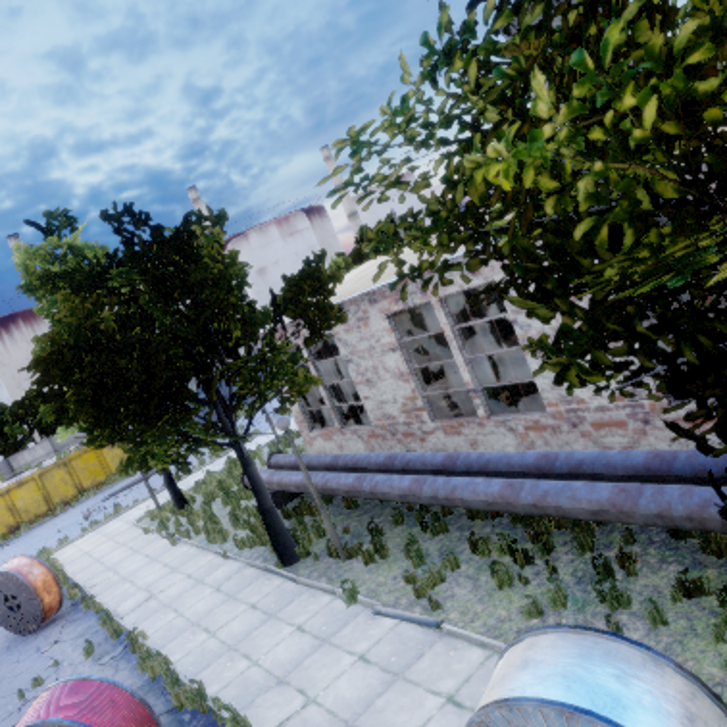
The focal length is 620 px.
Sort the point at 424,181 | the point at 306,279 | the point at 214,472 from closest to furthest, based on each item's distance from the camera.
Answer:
1. the point at 424,181
2. the point at 306,279
3. the point at 214,472

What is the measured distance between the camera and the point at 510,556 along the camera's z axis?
1059 cm

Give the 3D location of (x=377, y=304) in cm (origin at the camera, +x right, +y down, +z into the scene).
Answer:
(31, -151, 1618)

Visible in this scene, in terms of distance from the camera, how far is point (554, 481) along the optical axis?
10061mm

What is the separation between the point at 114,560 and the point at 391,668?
14325 millimetres

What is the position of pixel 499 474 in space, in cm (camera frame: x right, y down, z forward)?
(252, 212, 1196)

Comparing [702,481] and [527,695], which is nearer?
[527,695]

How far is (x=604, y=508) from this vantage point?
9.12 meters

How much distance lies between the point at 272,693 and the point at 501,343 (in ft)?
68.1

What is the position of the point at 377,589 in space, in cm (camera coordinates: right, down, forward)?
(23, 427, 1159)

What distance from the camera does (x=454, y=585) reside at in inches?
422

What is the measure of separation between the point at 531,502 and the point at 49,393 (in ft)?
28.9

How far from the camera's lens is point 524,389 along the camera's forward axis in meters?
15.9

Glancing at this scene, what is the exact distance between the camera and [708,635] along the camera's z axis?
25.0 feet

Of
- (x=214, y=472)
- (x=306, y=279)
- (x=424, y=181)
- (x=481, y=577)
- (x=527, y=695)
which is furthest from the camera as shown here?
(x=214, y=472)

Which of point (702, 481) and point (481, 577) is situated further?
point (481, 577)

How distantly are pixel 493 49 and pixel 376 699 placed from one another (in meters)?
8.20

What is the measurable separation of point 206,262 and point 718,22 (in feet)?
38.2

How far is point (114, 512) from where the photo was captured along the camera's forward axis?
26.5 m

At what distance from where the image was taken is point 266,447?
27.7 m

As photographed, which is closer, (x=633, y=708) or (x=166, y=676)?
(x=633, y=708)

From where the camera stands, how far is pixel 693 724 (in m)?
4.68

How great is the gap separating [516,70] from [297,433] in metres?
23.4
